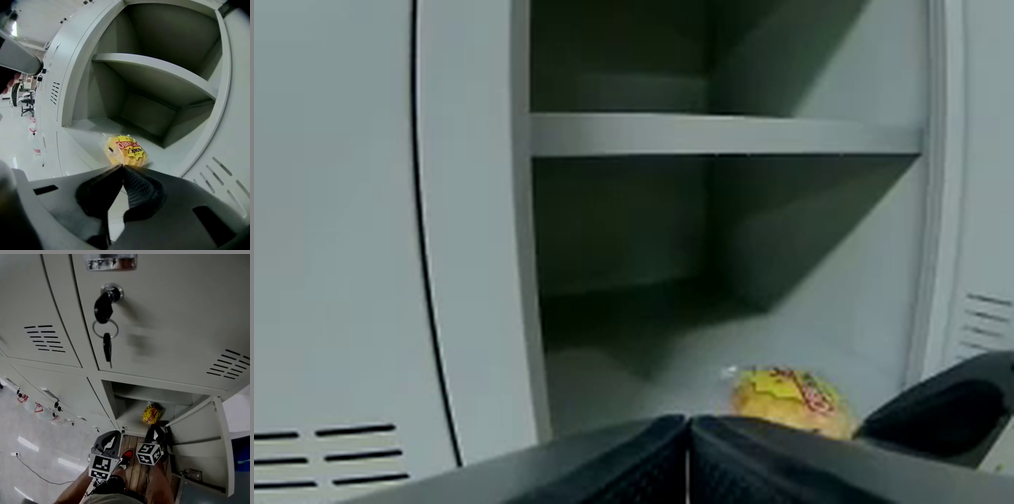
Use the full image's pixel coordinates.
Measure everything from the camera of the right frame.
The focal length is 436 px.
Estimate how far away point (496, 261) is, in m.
0.14
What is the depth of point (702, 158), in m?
0.61
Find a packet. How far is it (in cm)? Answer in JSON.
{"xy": [786, 398], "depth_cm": 25.5}
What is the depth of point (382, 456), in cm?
12.5
